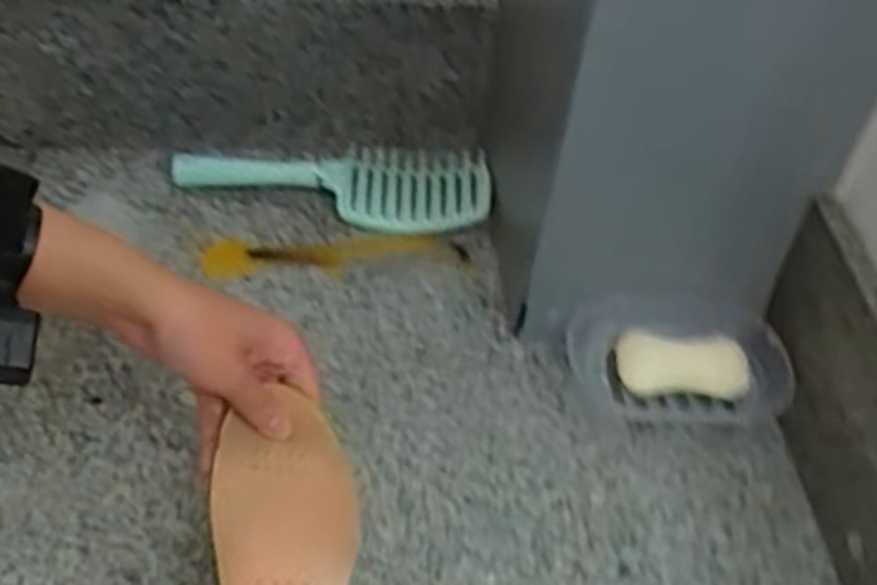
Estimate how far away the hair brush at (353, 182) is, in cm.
84.8
